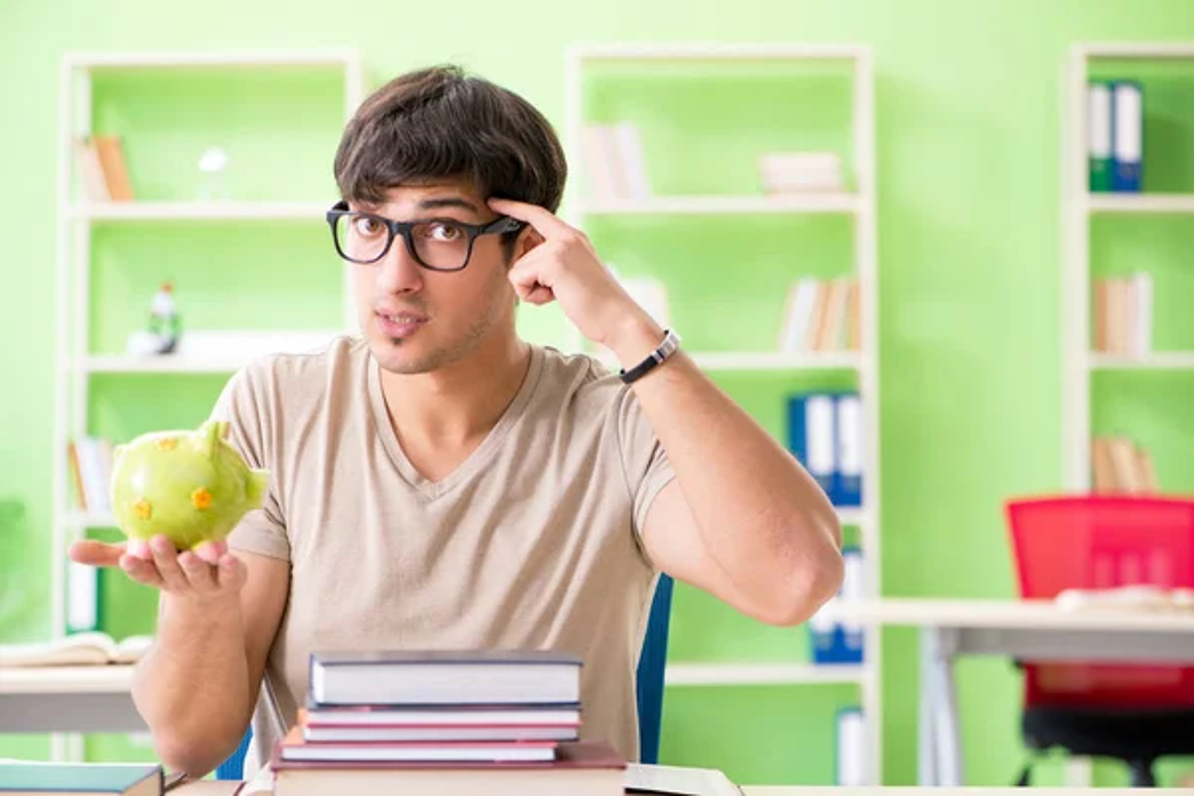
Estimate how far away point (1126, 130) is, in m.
4.61
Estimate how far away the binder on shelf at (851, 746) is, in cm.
457.4
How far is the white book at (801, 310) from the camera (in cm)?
461.3
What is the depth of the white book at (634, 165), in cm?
457.8
